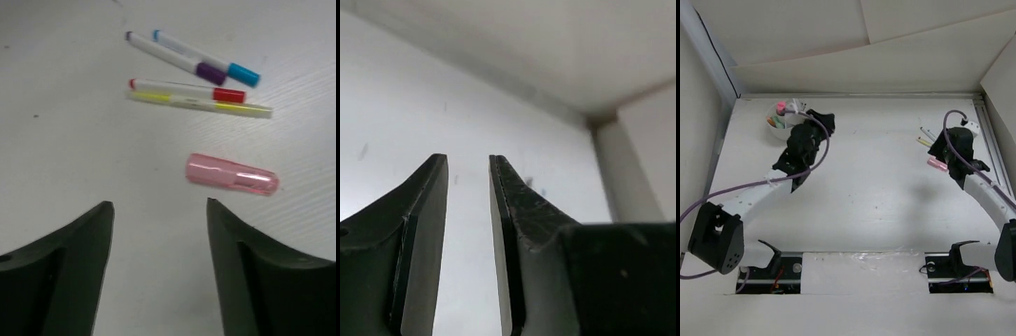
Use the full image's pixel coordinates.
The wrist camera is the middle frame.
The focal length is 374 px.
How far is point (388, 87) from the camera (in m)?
0.50
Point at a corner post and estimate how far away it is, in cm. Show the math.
Location: (629, 171)
Edges: (604, 186), (642, 169)
Size in the image = sqrt((642 - 604)**2 + (186 - 169)**2) = 42 px
Physical size ~ 8.7 cm
Distance = focal length * physical size / size in the image = 374 * 8.7 / 42 = 77.5 cm
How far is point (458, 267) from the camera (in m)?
0.45
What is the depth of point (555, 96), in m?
0.80
